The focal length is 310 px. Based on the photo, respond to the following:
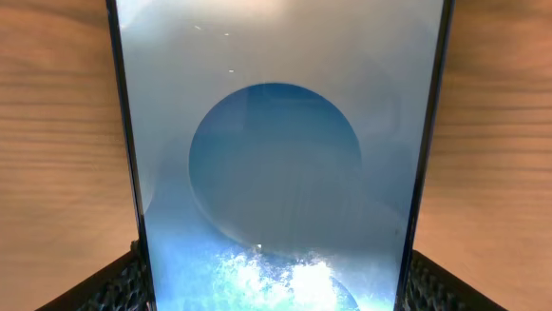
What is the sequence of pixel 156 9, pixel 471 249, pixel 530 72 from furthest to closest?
pixel 471 249
pixel 530 72
pixel 156 9

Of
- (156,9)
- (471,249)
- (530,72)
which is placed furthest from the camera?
(471,249)

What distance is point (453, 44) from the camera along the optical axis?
10.0cm

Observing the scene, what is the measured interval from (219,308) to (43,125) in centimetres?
8.8

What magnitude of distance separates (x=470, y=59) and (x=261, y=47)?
74 mm

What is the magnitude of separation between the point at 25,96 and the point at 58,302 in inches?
3.08

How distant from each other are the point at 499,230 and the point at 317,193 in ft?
0.292

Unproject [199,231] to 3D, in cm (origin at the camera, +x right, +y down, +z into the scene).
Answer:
(-2.1, 2.1, 8.5)

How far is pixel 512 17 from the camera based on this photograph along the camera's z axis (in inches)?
3.84

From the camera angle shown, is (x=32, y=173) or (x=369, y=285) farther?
(x=32, y=173)

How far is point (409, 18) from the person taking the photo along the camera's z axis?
0.232 feet

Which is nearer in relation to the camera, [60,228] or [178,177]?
[178,177]

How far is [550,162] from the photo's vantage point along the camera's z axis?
0.112m

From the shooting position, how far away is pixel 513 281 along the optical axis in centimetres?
12.8

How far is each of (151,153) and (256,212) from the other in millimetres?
31

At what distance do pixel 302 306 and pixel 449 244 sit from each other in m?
0.070

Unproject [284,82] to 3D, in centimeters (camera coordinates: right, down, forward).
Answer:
(0.2, -1.7, 7.4)

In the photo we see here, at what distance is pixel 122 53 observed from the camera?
2.84 inches

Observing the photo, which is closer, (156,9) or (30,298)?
(156,9)

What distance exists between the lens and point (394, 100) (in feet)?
0.246

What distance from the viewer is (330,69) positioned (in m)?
0.073

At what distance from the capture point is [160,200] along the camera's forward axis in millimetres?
82

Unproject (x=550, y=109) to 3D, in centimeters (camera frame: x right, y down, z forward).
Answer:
(9.5, -1.6, 10.6)
